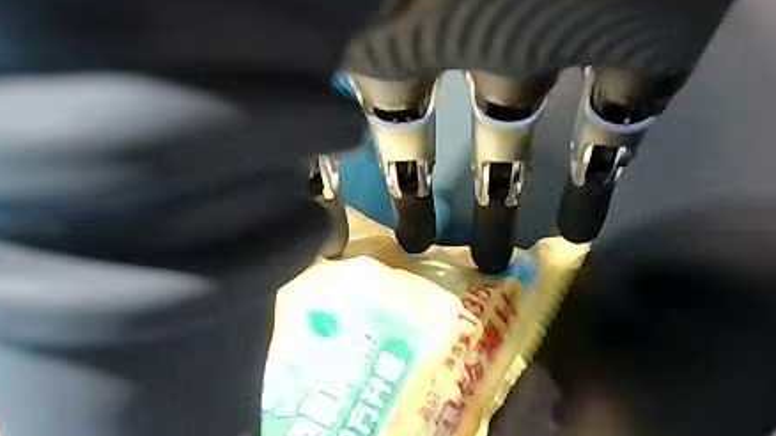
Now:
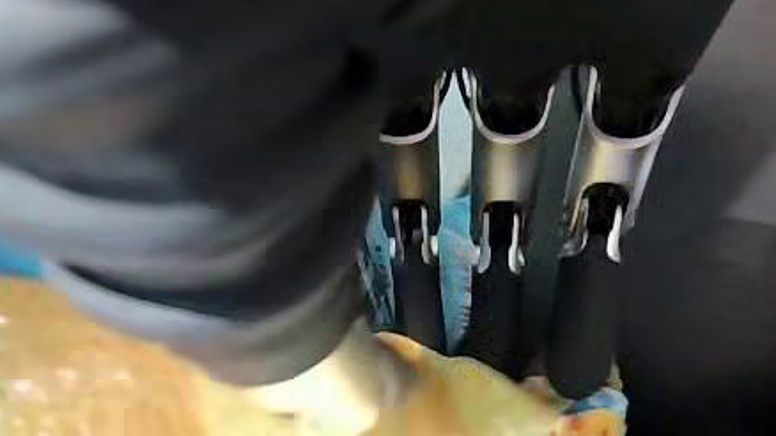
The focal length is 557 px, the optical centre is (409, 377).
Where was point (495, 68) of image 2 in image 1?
on the gripper
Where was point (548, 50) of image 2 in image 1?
on the gripper
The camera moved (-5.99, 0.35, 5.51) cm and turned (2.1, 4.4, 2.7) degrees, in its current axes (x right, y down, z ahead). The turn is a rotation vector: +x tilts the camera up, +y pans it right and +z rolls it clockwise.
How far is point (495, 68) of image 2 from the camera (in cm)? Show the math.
Same point in image 1: it moves with the camera, so can't triangulate
Depth by eye ≈ 7.3 cm
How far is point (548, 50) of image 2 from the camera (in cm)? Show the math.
Same point in image 1: it moves with the camera, so can't triangulate
Depth by eye ≈ 7.1 cm
